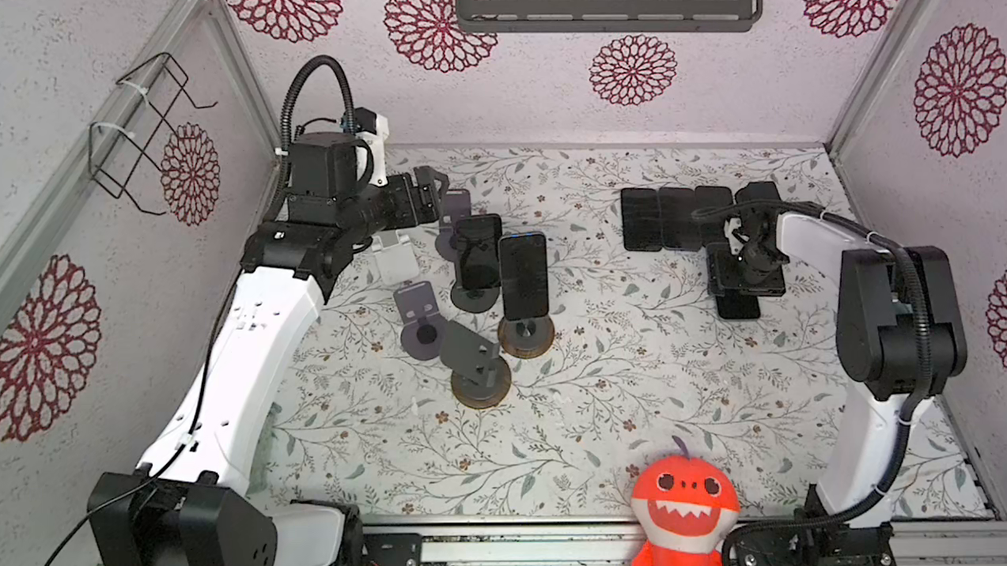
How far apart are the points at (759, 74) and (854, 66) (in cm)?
18.0
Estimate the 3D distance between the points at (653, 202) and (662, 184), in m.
0.060
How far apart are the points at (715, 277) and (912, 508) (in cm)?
39.9
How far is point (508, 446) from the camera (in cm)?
85.5
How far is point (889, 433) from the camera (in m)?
0.585
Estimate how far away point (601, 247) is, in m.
1.083
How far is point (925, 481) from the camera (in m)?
0.824
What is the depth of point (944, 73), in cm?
97.5
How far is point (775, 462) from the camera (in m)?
0.841
